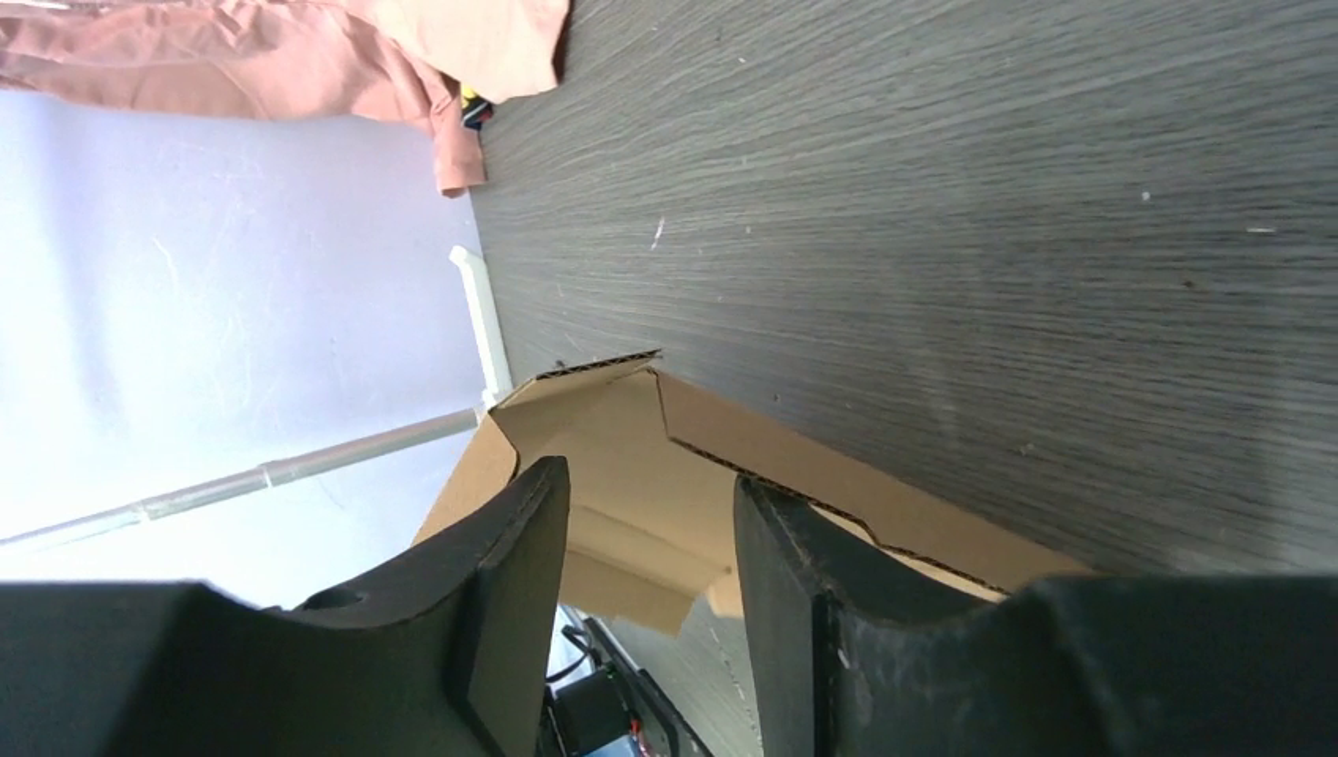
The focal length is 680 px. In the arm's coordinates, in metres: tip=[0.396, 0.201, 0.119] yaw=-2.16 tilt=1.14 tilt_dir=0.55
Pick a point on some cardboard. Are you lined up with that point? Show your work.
Cardboard: at (657, 442)
Spot straight below the gripper: (708, 451)
Offset right in the image ≈ -0.016 m
Offset up in the image ≈ -0.005 m
Image right, in the arm's axes = (cos(yaw), sin(yaw)) = (cos(-2.16), sin(-2.16)) = (-0.556, -0.831)
Image up, in the arm's axes = (-sin(yaw), cos(yaw)) = (0.831, -0.556)
Move = offset right × image right + offset up × image up = -0.016 × (-0.556, -0.831) + (-0.005) × (0.831, -0.556) = (0.005, 0.016) m
Target = tip + move = (0.396, 0.201) + (0.005, 0.016) = (0.401, 0.217) m
Distance to move = √(0.005² + 0.016²) = 0.017 m
Lined up (within 0.02 m)? 0.017 < 0.02, so yes
